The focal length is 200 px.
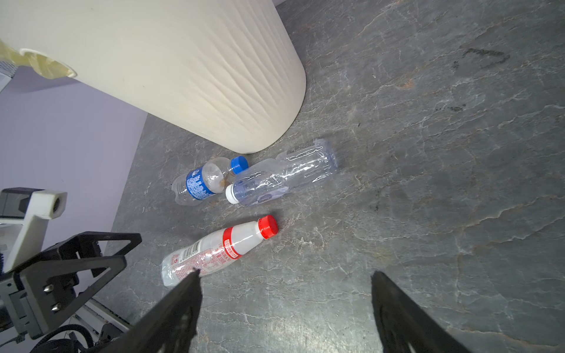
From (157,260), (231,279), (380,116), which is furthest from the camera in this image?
(157,260)

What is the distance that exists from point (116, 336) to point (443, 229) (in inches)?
25.13

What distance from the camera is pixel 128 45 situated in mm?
170

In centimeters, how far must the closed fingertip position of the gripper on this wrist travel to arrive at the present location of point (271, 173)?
19.1

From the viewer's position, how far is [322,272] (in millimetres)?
257

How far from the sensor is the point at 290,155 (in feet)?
0.89

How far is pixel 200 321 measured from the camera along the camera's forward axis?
0.34m

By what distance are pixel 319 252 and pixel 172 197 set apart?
0.39 m

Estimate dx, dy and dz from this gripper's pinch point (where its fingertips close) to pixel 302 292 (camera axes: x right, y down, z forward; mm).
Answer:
(22, 102, 169)

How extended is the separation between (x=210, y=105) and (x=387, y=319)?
25.4 cm

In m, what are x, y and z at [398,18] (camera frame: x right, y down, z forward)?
(0.174, -0.220, 0.307)

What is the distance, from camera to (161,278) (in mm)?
420

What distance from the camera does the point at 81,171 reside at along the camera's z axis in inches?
23.27

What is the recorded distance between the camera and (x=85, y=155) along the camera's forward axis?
603 mm

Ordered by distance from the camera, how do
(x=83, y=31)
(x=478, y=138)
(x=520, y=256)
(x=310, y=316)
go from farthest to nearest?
1. (x=310, y=316)
2. (x=478, y=138)
3. (x=520, y=256)
4. (x=83, y=31)

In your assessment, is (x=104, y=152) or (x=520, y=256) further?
(x=104, y=152)

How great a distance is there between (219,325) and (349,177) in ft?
0.97

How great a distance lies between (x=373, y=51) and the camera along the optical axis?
31.2cm

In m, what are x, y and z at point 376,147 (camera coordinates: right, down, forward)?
(0.122, -0.028, 0.268)

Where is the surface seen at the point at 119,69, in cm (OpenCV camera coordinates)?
(-15.7, -8.8, 18.5)

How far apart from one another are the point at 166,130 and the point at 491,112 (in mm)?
706

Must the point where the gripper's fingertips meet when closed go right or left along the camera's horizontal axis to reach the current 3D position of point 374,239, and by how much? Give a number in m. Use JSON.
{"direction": "right", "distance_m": 0.107}

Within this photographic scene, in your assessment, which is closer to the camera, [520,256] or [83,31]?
[83,31]

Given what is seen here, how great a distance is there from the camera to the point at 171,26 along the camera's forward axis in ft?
0.57

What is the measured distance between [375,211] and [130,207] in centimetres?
66.3

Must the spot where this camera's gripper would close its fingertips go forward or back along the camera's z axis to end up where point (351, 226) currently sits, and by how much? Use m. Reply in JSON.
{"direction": "forward", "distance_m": 0.161}

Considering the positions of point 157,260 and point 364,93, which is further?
point 157,260
